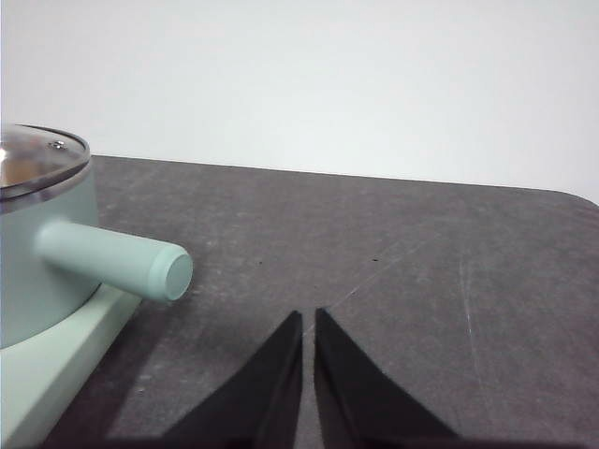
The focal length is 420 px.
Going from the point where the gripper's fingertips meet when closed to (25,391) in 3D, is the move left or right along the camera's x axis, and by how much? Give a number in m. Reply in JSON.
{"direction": "left", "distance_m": 0.143}

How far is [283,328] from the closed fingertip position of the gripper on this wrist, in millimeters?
17

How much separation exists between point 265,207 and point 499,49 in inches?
16.96

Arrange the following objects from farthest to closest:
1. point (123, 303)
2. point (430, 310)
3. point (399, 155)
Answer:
1. point (399, 155)
2. point (430, 310)
3. point (123, 303)

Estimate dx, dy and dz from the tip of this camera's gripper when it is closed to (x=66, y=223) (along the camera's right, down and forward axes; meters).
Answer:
(-0.140, -0.030, 0.123)

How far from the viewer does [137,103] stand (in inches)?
27.90

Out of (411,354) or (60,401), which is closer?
(60,401)

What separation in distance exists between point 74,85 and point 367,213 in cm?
52.7

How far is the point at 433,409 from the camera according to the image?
0.29 m

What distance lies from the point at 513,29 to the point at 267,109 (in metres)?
0.39

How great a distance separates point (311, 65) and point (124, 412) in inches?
22.00

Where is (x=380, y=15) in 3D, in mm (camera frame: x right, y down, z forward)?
(110, -311, 634)

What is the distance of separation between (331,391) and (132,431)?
22.4 centimetres

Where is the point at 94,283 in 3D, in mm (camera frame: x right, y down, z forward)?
(-144, 41, 287)

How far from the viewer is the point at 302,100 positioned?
69.3 centimetres

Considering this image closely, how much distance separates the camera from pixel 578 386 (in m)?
0.32

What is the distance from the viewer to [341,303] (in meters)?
0.40

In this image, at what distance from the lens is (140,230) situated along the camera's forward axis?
501mm

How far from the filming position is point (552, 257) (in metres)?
0.51

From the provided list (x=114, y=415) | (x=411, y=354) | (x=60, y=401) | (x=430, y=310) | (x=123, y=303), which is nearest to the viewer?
(x=60, y=401)

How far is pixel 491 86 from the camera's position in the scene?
2.199ft

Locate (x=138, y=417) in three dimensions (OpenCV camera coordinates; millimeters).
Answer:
(-106, 124, 269)

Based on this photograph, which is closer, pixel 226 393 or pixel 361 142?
pixel 226 393

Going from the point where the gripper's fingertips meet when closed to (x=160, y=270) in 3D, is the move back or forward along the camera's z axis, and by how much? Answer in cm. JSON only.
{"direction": "forward", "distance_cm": 8.9}

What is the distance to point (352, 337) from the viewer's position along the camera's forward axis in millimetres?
353

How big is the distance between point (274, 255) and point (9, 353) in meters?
0.27
